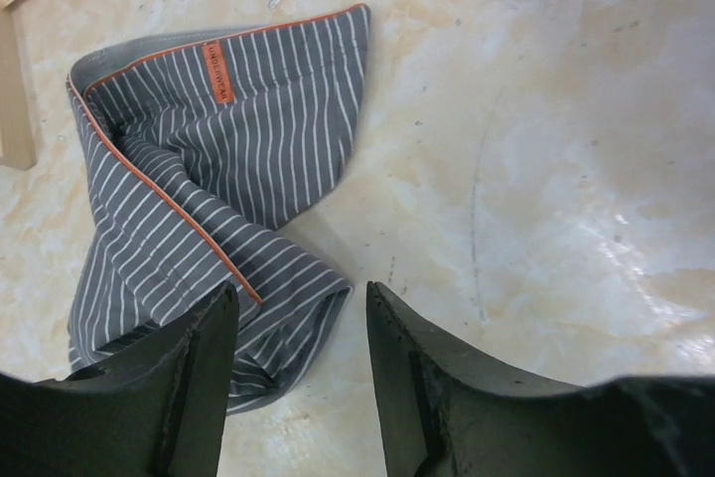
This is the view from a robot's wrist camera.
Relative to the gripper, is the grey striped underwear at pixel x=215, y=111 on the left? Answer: Yes
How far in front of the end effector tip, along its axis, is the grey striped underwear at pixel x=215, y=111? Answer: Approximately 11 centimeters.
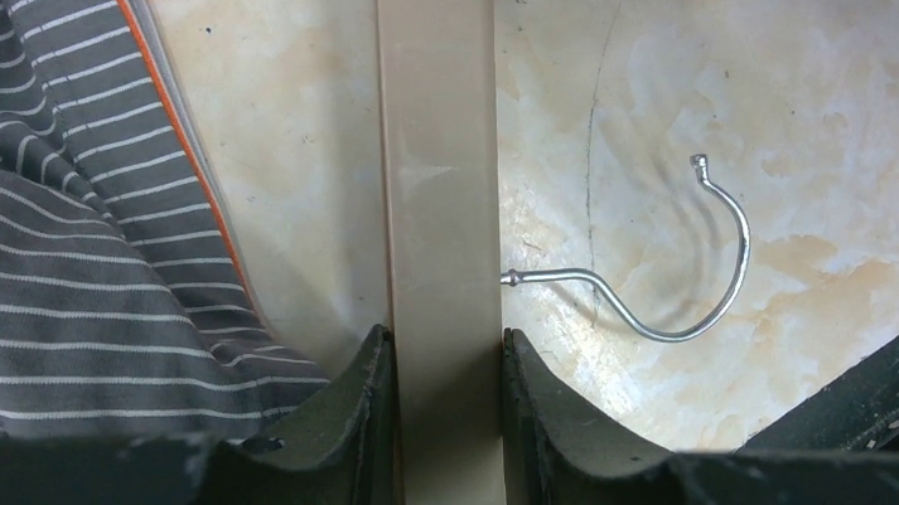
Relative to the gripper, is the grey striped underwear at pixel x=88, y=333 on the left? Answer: Yes
